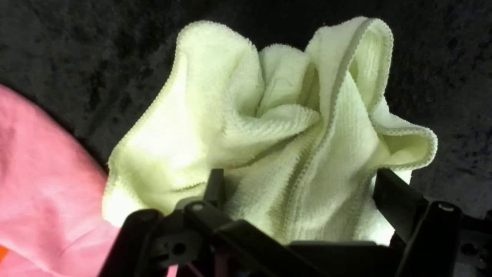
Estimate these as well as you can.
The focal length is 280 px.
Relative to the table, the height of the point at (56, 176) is 0.019 m.
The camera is 0.200 m above the table.
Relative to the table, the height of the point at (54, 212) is 0.028 m.
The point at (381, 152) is 0.059 m above the table.
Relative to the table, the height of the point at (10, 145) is 0.020 m.
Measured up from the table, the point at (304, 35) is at 0.000 m.
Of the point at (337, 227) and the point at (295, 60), the point at (337, 227) is higher.
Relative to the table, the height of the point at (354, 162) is 0.066 m.
